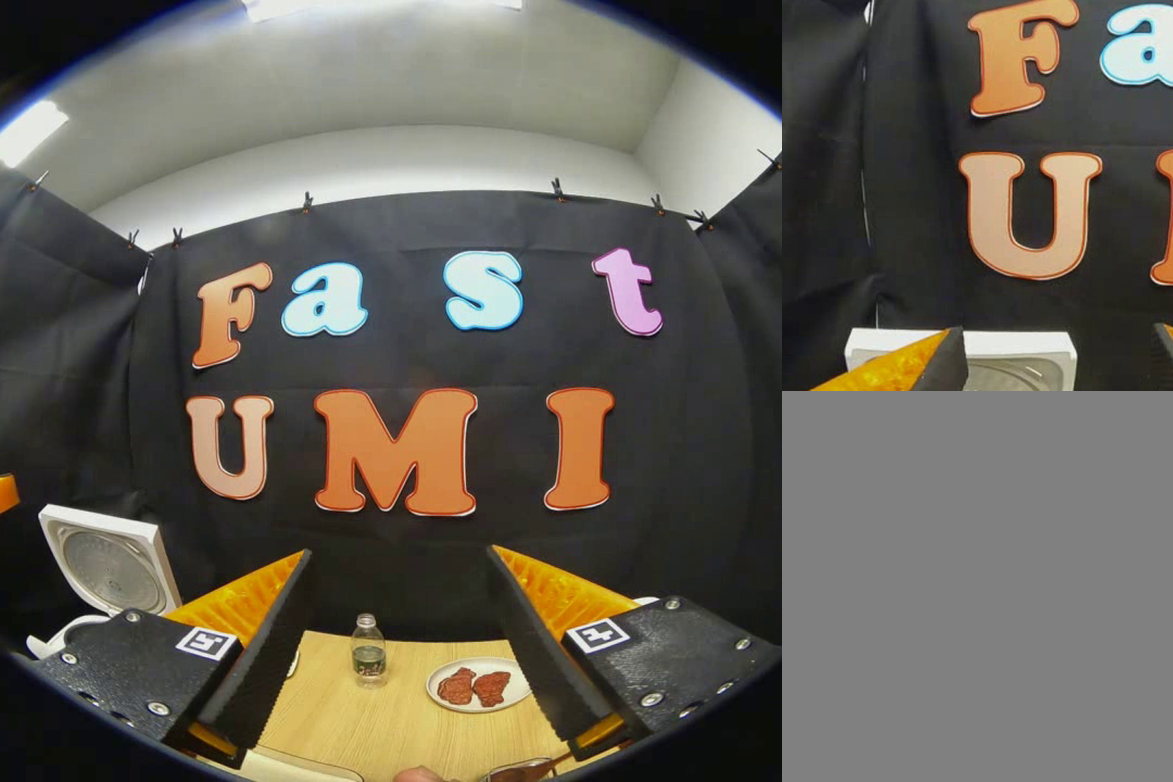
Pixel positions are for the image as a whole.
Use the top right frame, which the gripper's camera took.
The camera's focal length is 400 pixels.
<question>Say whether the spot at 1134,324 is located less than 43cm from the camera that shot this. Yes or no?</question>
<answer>no</answer>
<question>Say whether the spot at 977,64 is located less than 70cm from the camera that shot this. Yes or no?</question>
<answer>no</answer>
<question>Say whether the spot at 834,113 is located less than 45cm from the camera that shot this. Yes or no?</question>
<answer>no</answer>
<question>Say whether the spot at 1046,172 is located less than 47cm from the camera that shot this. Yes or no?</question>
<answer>no</answer>
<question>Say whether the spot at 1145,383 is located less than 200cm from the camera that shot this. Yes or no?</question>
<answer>yes</answer>
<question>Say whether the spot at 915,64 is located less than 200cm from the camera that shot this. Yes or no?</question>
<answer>yes</answer>
